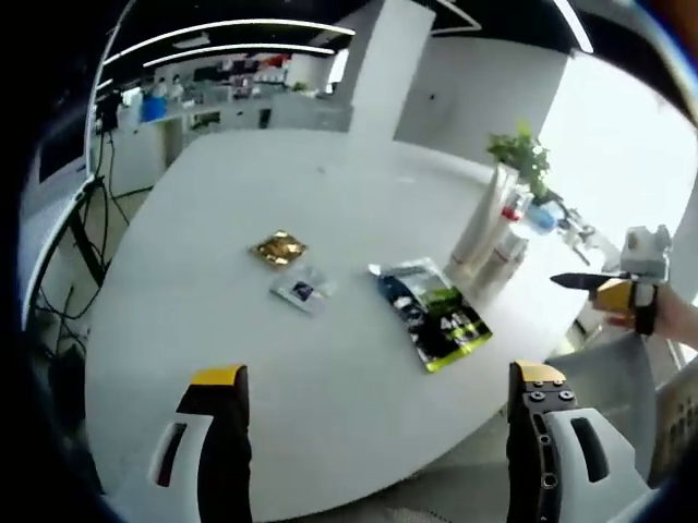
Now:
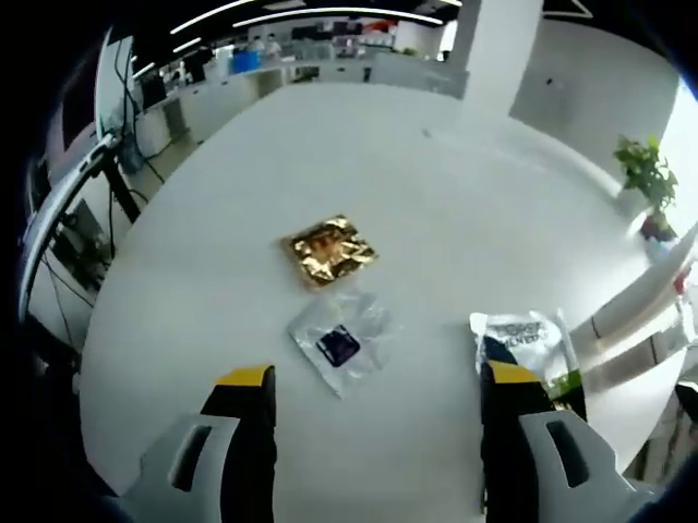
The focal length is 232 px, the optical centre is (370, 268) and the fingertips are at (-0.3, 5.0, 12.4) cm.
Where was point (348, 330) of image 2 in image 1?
[305, 283]
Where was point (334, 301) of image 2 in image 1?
[292, 272]
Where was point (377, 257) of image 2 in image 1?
[309, 248]
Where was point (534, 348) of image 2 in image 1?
[418, 277]
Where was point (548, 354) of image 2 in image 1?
[429, 279]
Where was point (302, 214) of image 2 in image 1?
[250, 230]
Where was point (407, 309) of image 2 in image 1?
[334, 269]
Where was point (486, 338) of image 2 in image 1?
[387, 276]
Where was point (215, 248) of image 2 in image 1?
[200, 260]
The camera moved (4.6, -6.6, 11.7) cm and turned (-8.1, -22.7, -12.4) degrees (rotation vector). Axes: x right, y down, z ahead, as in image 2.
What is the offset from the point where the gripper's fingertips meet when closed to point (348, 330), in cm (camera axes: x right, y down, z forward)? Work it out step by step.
Same point in image 1: (305, 283)
Lens distortion: small
Without the rotation = (305, 283) rotated by (8.1, 22.7, 12.4) degrees = (400, 246)
Parallax in y = 246 − 330 = -84 px
Pixels from centre = 246 − 268 = -22 px
Depth = (focal length × move down − pixels from centre × move ahead) / parallax = (232 × (-6.6) − (-22) × 11.7) / (-84) = (-1531.2 − (-257.4)) / (-84) = -1273.8 / (-84) = 15.2 cm
Right of the camera ≈ -1.5 cm
Down from the camera ≈ 4.2 cm
Offset = (right, down, depth) − fingertips = (-1.5, 4.2, 15.2) − (-0.3, 5.0, 12.4) = (-1.2, -0.8, 2.8) cm
Would closing now pinch that exact spot? no
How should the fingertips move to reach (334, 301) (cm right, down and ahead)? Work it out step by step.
Same point in image 1: (292, 272)
Lens distortion: small
Without the rotation = (292, 272) rotated by (8.1, 22.7, 12.4) degrees = (390, 233)
Parallax in y = 233 − 301 = -68 px
Pixels from centre = 233 − 268 = -35 px
Depth = (focal length × move down − pixels from centre × move ahead) / parallax = (232 × (-6.6) − (-35) × 11.7) / (-68) = (-1531.2 − (-409.5)) / (-68) = -1121.7 / (-68) = 16.5 cm
Right of the camera = (x − centre x) × depth / focal length = (334 − 370) × 16.5 / 232 = -2.6 cm
Down from the camera = (y − centre y) × depth / focal length = (301 − 268) × 16.5 / 232 = 2.3 cm
Offset = (right, down, depth) − fingertips = (-2.6, 2.3, 16.5) − (-0.3, 5.0, 12.4) = (-2.3, -2.7, 4.1) cm
Would closing now pinch that exact spot? no
